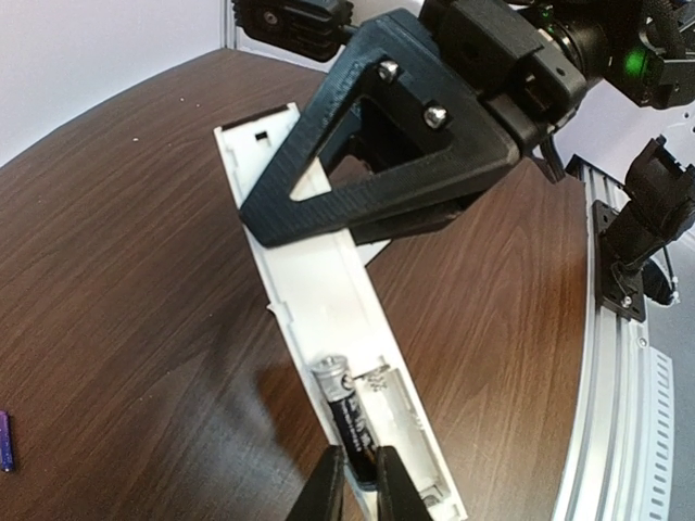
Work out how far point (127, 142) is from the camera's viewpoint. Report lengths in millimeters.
Somewhere near 368 mm.
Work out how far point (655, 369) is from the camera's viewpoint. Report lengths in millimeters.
Somewhere near 275 mm.
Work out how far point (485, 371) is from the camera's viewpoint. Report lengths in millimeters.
Somewhere near 257 mm.
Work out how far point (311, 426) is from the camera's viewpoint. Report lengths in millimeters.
Somewhere near 215 mm.
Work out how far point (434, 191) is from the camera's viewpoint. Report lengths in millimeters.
Somewhere near 98 mm.
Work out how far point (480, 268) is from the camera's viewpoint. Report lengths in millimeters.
Somewhere near 323 mm.
